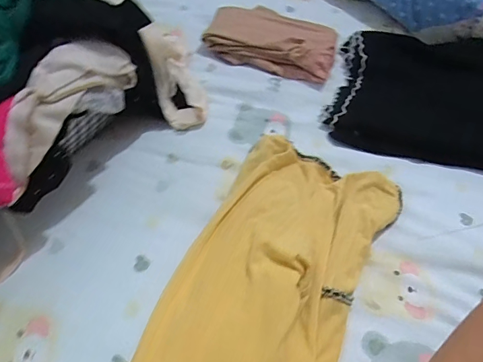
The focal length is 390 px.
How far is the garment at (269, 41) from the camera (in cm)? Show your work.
Endpoints: (206, 27), (334, 61)
True size ≈ 25.0 cm
Size in pixels = √((334 - 206)² + (61 - 27)²) = 132 px
Distance from the camera = focal length · true size / size in pixels = 390 · 25.0 / 132 = 73.9 cm
